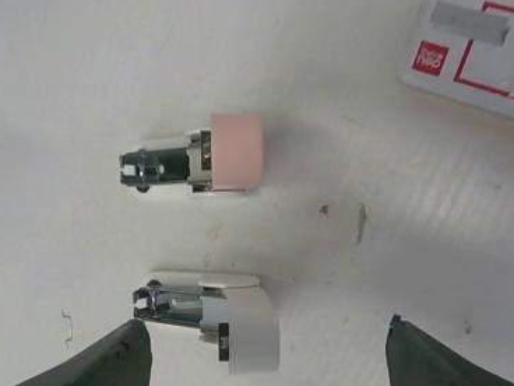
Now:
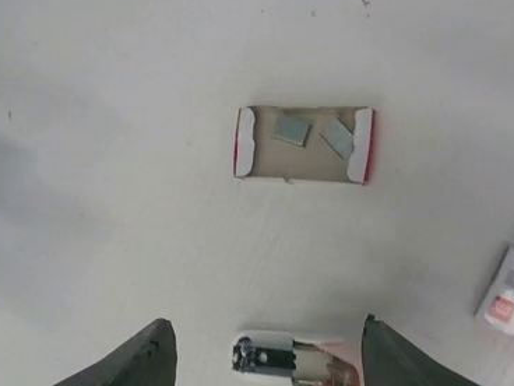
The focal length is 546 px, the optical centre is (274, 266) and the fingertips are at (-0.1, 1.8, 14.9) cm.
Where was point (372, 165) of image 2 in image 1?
out of view
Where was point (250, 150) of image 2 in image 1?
out of view
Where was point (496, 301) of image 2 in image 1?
[422, 48]
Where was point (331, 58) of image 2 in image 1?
out of view
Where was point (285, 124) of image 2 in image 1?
out of view
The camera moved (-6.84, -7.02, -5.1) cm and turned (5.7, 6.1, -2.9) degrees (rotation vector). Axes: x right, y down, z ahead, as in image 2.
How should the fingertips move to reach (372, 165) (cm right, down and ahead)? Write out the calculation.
Match in image 1: out of view, so can't triangulate
Depth ≈ 28.1 cm
Right of the camera = (x − centre x) × depth ÷ focal length = (372 − 274) × 28.1 ÷ 546 = 5.0 cm
Down from the camera = (y − centre y) × depth ÷ focal length = (165 − 266) × 28.1 ÷ 546 = -5.2 cm
From the fingertips = (right, down, depth) − fingertips = (5.0, -5.2, 28.1) − (-0.1, 1.8, 14.9) = (5.1, -7.0, 13.2) cm
Between the fingers? no
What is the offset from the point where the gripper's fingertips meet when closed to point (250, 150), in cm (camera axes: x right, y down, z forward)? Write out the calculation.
Match in image 1: out of view, so can't triangulate
Depth ≈ 29.5 cm
Right of the camera = (x − centre x) × depth ÷ focal length = (250 − 274) × 29.5 ÷ 546 = -1.3 cm
Down from the camera = (y − centre y) × depth ÷ focal length = (150 − 266) × 29.5 ÷ 546 = -6.3 cm
From the fingertips = (right, down, depth) − fingertips = (-1.3, -6.3, 29.5) − (-0.1, 1.8, 14.9) = (-1.2, -8.1, 14.6) cm
Between the fingers? no
